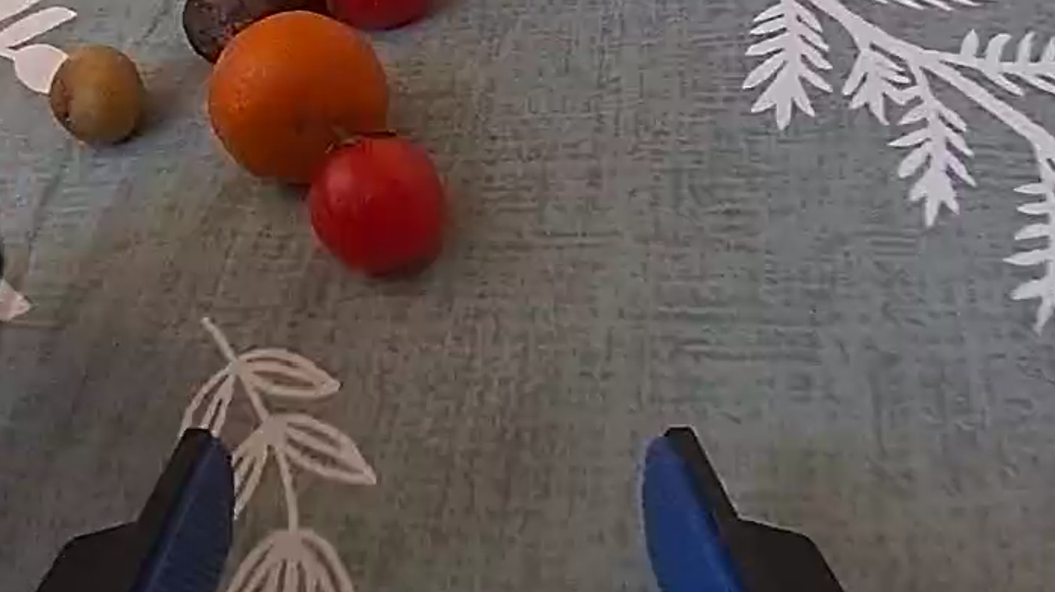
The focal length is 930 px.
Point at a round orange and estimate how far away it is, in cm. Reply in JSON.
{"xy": [301, 83], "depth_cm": 19.1}
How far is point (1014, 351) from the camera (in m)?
0.15
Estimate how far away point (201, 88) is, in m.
0.24
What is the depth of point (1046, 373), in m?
0.14
